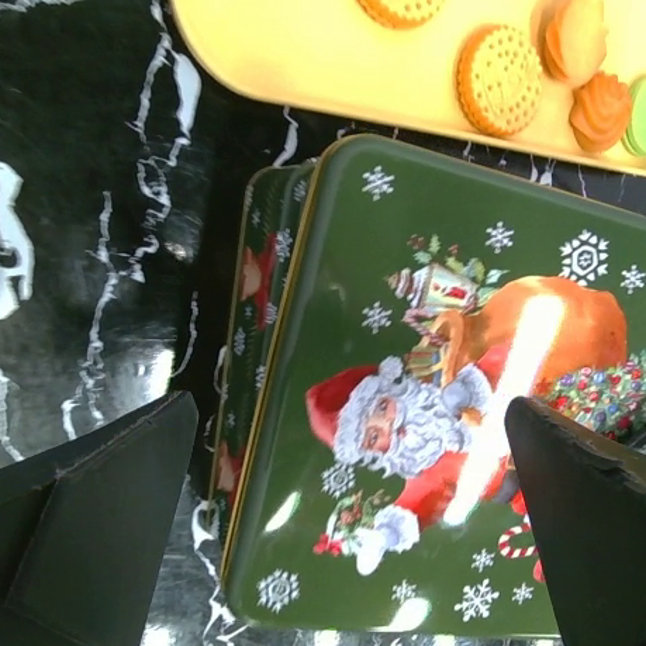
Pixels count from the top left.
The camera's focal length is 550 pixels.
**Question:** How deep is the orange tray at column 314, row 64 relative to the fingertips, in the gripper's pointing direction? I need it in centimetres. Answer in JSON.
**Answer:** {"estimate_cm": 14.6}

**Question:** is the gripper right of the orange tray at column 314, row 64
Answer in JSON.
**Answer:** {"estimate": true}

